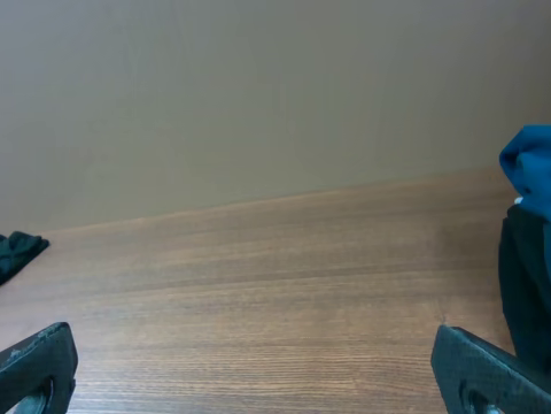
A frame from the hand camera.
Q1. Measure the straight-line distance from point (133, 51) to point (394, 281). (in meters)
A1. 0.484

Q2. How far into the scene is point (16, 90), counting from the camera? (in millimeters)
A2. 602

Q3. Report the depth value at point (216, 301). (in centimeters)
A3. 42.4

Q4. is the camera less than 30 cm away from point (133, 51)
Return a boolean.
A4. False

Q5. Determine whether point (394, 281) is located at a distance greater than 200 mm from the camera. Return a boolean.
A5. True

